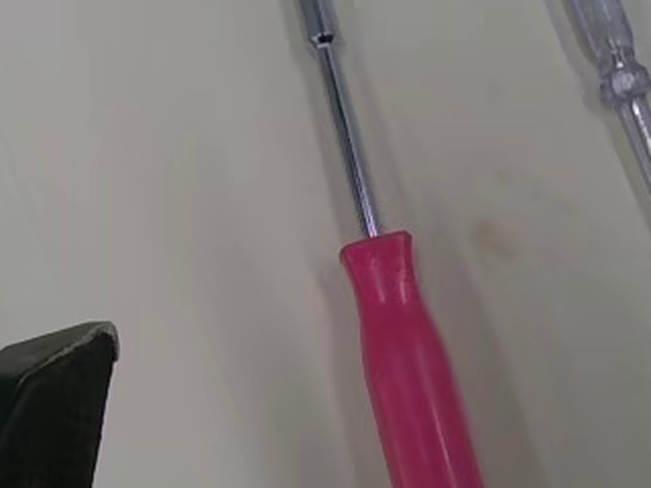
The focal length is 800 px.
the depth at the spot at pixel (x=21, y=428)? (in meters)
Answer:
0.071m
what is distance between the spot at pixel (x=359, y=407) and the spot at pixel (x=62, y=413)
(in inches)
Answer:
5.4in
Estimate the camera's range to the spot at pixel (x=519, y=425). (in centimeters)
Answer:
20.5cm
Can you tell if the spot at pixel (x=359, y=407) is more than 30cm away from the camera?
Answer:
No
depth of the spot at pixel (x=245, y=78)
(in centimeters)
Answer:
23.3cm
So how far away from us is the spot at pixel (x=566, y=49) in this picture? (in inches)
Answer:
8.8in
